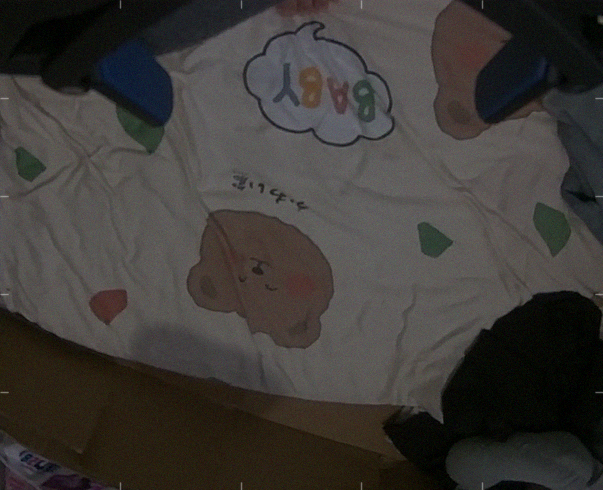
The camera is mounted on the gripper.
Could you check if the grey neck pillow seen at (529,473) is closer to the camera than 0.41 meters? No
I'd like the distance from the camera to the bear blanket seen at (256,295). 0.645 meters
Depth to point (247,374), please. 0.726 meters
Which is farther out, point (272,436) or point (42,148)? Point (272,436)
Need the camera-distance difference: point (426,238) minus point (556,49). 0.525 meters
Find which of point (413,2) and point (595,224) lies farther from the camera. Point (595,224)
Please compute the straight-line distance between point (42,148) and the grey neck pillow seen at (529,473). 0.842 meters
